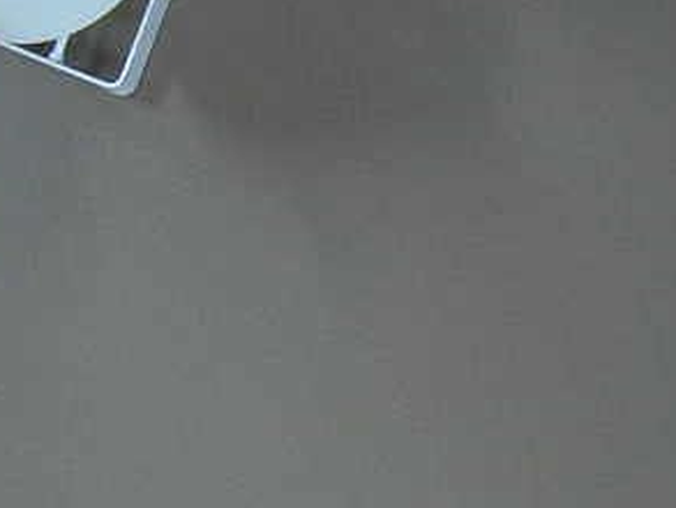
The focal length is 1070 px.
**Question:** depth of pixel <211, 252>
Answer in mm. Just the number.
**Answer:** 394

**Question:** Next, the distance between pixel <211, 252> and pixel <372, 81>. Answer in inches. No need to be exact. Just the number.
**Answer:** 3

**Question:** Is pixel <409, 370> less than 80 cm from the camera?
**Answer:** Yep

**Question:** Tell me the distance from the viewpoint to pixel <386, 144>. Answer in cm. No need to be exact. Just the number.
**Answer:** 39

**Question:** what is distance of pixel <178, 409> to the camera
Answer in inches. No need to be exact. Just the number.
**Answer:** 15

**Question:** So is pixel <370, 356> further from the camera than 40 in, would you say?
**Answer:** Nope

